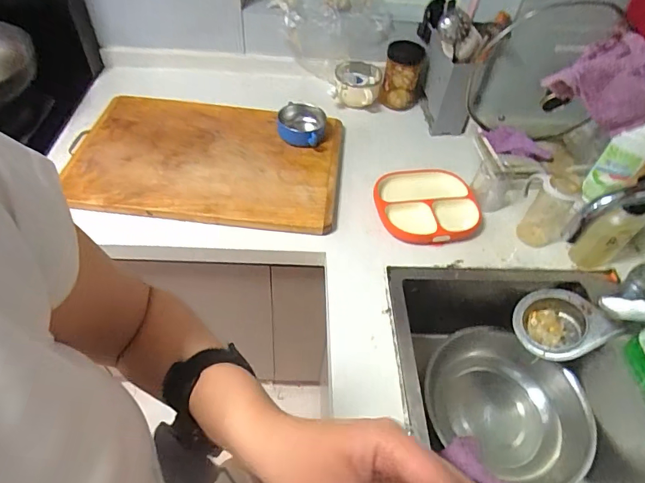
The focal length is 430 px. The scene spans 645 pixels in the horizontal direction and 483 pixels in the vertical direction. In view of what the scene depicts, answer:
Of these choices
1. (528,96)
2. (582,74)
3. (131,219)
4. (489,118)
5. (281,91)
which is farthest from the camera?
(281,91)

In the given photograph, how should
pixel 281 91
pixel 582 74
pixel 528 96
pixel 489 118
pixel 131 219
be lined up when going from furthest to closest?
pixel 281 91
pixel 489 118
pixel 528 96
pixel 131 219
pixel 582 74

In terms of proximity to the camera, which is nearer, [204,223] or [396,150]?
[204,223]

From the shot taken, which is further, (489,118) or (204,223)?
(489,118)

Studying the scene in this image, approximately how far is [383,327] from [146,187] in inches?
20.88

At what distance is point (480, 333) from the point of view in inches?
33.37

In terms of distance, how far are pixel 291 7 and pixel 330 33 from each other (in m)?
0.12

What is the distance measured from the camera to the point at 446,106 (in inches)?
41.60

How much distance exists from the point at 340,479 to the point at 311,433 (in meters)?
0.03

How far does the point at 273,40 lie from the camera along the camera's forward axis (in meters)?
1.16

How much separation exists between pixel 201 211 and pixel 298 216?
0.18 m

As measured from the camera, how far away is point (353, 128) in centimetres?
111.3

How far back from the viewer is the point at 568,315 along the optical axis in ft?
2.63

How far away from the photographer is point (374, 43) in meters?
1.16

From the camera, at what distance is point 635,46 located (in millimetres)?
787

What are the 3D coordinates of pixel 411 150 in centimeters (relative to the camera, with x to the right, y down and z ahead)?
(22.7, -23.3, 109.3)

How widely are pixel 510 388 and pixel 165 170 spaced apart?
809mm

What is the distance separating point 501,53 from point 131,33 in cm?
93.5

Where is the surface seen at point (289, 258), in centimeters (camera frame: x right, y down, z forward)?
(-6.2, 3.2, 80.9)

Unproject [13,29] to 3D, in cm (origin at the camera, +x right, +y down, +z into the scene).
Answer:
(-69.2, -47.5, 95.9)

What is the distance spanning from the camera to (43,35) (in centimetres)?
102.7

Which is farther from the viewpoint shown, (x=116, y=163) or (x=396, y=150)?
(x=396, y=150)

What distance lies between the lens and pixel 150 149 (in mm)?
918
